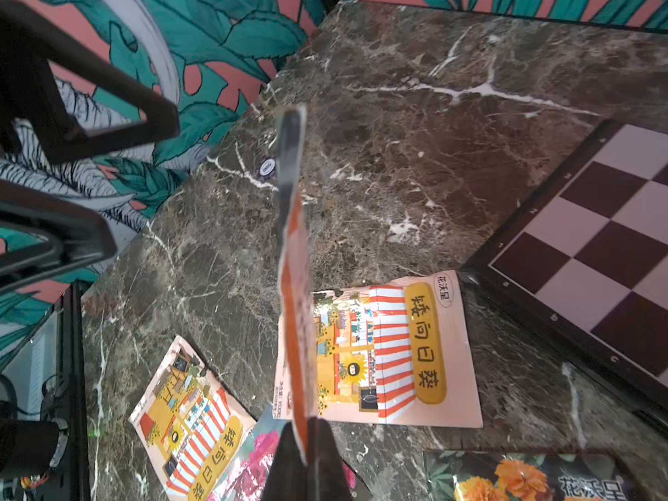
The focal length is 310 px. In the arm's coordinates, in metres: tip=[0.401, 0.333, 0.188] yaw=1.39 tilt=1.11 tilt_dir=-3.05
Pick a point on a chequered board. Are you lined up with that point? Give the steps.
Chequered board: at (623, 249)
Where the gripper would land if lowered straight down: (412, 460)
Offset right in the image ~ 0.149 m
Offset up in the image ~ 0.098 m
Image right, in the arm's axes = (cos(yaw), sin(yaw)) = (cos(1.39), sin(1.39)) = (0.180, 0.984)
Image up, in the arm's axes = (-sin(yaw), cos(yaw)) = (-0.984, 0.180)
Move = offset right * image right + offset up * image up = 0.149 * (0.180, 0.984) + 0.098 * (-0.984, 0.180) = (-0.070, 0.164) m
Target = tip + move = (0.401, 0.333) + (-0.070, 0.164) = (0.331, 0.497) m
Distance to move = sqrt((-0.070)**2 + 0.164**2) = 0.178 m
Lined up (within 0.02 m)? 0.178 >= 0.02, so no
